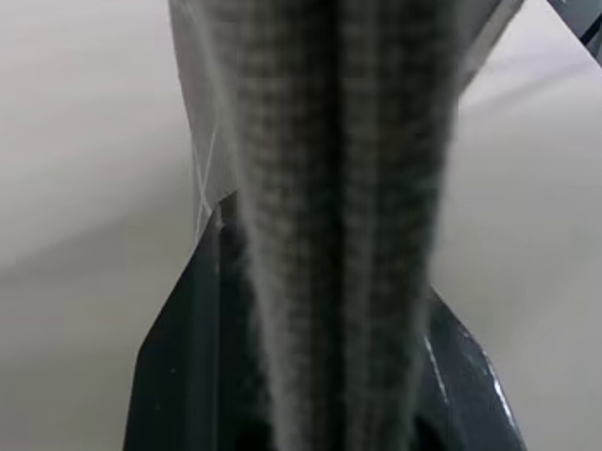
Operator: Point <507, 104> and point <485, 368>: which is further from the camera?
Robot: point <507, 104>
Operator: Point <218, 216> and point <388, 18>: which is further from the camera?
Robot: point <218, 216>
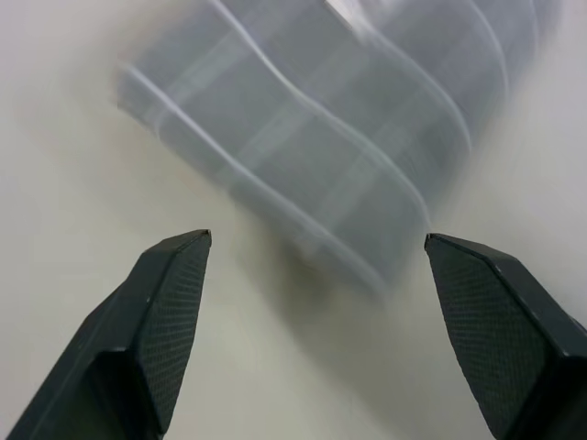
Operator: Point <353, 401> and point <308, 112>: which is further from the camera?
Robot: point <308, 112>
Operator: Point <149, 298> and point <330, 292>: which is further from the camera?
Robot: point <330, 292>
